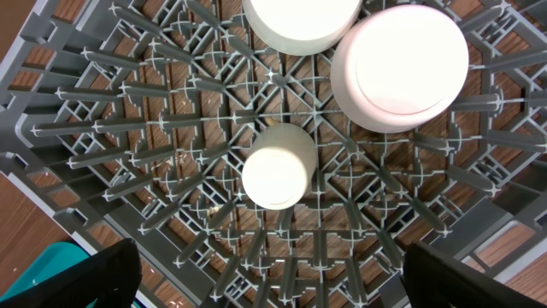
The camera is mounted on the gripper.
Operator: Gripper aimed at the cup near x=399, y=67, within 2 inches? Format: JSON
Robot: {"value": false}
Operator: In the direction the gripper is pointing, how far off is the cup near x=399, y=67? [inches] Format: JSON
Robot: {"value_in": 6.4}
